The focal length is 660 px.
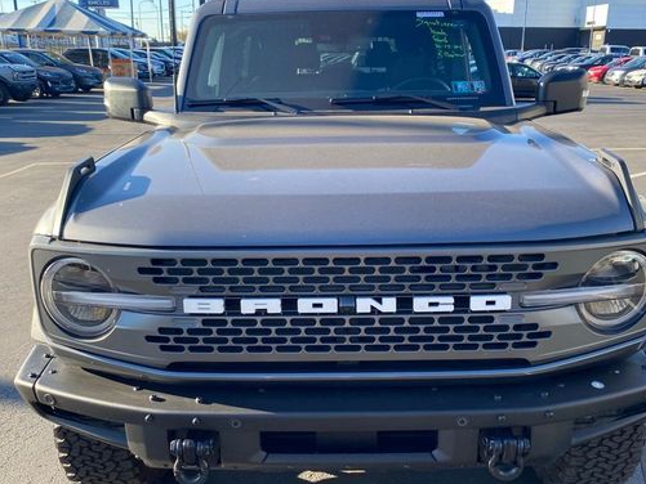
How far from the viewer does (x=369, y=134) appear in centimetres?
295

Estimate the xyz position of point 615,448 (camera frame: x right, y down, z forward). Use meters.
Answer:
(1.10, 0.78, 2.46)

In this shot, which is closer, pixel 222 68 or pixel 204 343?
pixel 204 343

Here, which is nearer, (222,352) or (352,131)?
(222,352)

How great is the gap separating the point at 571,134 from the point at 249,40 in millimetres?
13518

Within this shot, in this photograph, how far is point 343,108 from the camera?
350 cm

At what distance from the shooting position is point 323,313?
1987 millimetres

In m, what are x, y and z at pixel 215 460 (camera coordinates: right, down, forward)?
(-0.34, 0.69, 2.07)

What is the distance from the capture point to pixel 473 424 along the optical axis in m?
1.98

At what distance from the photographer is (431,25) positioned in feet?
12.2

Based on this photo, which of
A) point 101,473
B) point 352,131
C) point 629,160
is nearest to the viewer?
point 101,473

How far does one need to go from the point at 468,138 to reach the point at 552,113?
1.19 m

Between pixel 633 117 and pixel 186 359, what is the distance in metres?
20.2

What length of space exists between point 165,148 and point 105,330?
1006 millimetres

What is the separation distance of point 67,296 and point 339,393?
913 mm

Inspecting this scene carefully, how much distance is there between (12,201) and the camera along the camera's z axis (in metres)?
8.60

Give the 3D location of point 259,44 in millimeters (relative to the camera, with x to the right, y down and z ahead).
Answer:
(-354, -1110, 3698)

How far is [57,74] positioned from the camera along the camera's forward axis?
25031mm

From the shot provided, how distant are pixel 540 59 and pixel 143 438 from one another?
4948 centimetres

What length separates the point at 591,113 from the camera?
67.7 feet

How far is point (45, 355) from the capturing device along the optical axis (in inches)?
90.5

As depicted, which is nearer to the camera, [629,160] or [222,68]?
[222,68]

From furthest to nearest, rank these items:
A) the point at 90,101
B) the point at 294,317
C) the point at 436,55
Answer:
the point at 90,101, the point at 436,55, the point at 294,317
